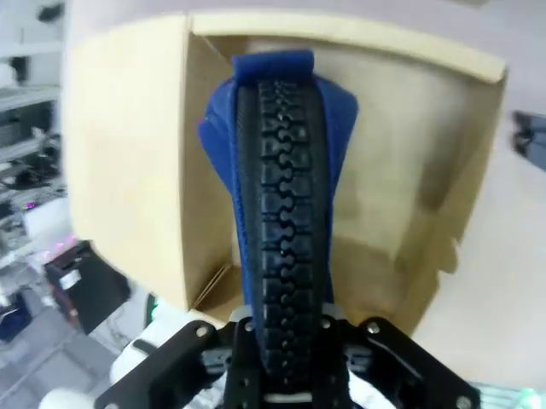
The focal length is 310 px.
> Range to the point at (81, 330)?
It's 159.0 cm away.
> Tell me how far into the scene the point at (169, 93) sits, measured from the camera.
Maybe 18.7 cm.
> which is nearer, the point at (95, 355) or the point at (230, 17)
Pretty sure it's the point at (230, 17).
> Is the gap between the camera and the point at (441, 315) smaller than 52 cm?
yes
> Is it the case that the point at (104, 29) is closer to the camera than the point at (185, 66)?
no
